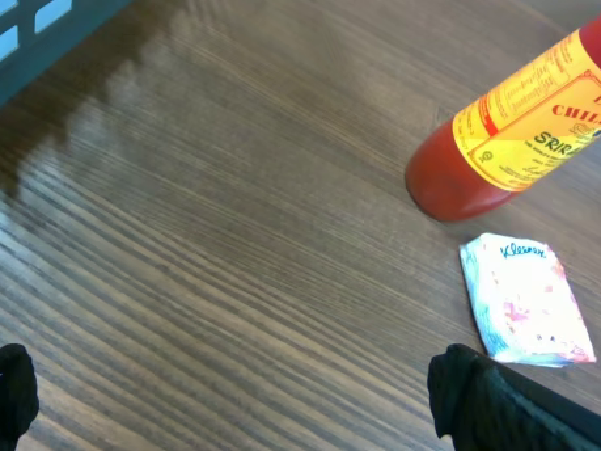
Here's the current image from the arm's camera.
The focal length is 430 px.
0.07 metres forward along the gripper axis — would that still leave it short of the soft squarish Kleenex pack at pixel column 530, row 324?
Yes.

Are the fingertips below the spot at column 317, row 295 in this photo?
Yes.

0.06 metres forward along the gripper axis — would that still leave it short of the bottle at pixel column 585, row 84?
Yes.

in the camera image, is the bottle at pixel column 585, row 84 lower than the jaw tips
No.

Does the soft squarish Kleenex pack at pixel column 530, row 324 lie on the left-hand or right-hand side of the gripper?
Right, I think.

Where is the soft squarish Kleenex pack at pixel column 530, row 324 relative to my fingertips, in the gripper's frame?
It's 0.162 metres right, 0.084 metres down and 0.113 metres forward in the gripper's frame.

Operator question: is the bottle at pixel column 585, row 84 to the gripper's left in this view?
No.

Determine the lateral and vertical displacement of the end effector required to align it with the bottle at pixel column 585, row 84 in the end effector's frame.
In the gripper's own frame, pointing the fingers straight at the bottle at pixel column 585, row 84 calls for a shift of 0.158 metres right and 0.042 metres up.

